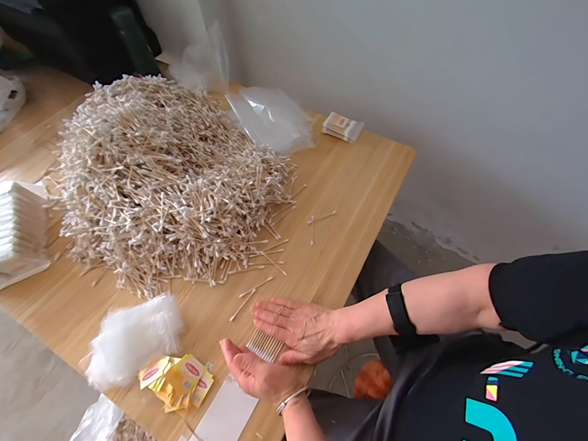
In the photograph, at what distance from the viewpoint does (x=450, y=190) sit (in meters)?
0.701

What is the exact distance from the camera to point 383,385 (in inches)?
18.78

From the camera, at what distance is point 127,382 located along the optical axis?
0.417 m

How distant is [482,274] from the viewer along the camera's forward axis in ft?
1.016

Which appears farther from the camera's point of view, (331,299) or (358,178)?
(358,178)

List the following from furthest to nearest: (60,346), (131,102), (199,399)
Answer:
1. (131,102)
2. (60,346)
3. (199,399)

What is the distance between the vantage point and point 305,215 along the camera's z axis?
56.3 cm

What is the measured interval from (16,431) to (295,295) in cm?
99.1

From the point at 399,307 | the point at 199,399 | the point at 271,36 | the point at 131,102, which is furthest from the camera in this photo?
the point at 271,36

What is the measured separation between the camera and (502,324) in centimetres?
29.4

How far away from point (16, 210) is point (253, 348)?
0.515 metres

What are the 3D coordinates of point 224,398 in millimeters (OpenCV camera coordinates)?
(-108, 277, 414)

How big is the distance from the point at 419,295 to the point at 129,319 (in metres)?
0.443

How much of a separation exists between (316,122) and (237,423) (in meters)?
0.614

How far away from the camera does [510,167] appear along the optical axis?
55.2cm

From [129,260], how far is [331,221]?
0.392m

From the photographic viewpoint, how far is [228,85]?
719 millimetres

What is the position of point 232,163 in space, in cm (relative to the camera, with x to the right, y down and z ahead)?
(-13.0, -12.2, 56.7)

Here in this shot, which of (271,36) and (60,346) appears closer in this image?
(60,346)

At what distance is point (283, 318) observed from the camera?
456 millimetres

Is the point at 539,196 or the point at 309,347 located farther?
the point at 539,196

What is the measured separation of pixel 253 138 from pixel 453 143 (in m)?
0.440

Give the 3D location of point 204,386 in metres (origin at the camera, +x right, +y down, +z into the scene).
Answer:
(-0.141, 0.260, 0.418)
